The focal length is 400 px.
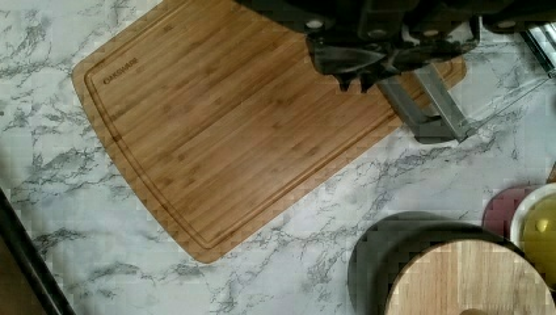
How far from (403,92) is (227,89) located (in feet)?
0.69

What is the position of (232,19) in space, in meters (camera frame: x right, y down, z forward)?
(-0.063, -0.165, 0.499)

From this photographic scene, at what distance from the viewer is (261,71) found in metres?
0.49

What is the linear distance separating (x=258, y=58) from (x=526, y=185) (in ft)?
1.18

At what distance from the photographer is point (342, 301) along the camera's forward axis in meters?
0.49

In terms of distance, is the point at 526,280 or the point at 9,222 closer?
the point at 526,280

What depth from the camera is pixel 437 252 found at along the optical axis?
1.127 ft

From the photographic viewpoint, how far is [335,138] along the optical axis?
0.48m

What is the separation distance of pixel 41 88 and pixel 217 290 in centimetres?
33.6

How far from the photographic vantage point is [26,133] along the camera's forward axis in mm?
509

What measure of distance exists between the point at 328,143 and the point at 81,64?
323 mm

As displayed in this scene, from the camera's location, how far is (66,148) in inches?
19.90

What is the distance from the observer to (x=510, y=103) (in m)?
0.50

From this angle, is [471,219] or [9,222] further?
[471,219]

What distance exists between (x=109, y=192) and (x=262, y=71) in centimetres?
24.0

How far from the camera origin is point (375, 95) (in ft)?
1.59

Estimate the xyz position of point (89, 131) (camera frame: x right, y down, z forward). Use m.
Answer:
(-0.242, -0.027, 0.506)

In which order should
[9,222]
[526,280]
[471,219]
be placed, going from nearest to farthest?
[526,280]
[9,222]
[471,219]

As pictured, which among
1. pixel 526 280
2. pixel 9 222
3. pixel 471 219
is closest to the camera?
pixel 526 280

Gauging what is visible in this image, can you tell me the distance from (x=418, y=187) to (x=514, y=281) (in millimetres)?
174

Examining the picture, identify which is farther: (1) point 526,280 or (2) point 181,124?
(2) point 181,124

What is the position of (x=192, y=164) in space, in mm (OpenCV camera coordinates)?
(-112, 14, 493)

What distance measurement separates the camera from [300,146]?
486 millimetres
